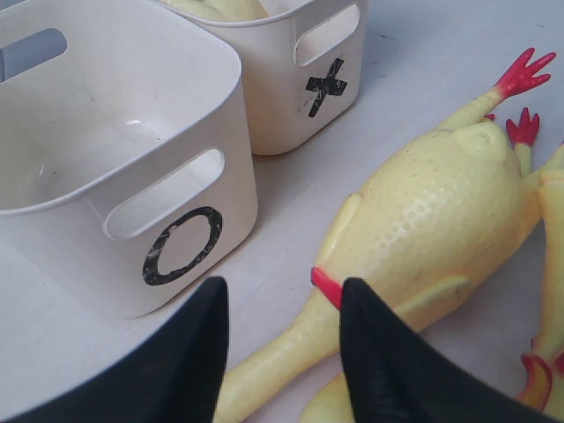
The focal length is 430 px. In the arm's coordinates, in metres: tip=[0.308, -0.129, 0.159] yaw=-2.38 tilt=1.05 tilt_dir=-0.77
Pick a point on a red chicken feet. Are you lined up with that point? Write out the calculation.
Red chicken feet: at (520, 79)
Going straight down, the gripper lands: below the image
Gap right in the image: about 0.156 m
Gap up in the image: about 0.198 m
Image right, in the arm's axes = (cos(yaw), sin(yaw)) = (cos(-2.38), sin(-2.38)) = (-0.724, -0.690)
Image up, in the arm's axes = (-sin(yaw), cos(yaw)) = (0.690, -0.724)
Move = gap right * image right + gap up * image up = 0.156 * (-0.724, -0.690) + 0.198 * (0.690, -0.724) = (0.024, -0.251) m
Target = tip + move = (0.308, -0.129) + (0.024, -0.251) = (0.332, -0.380) m
Distance to move = sqrt(0.024^2 + (-0.251)^2) = 0.252 m
Lined up (within 0.02 m)? 0.252 >= 0.02, so no
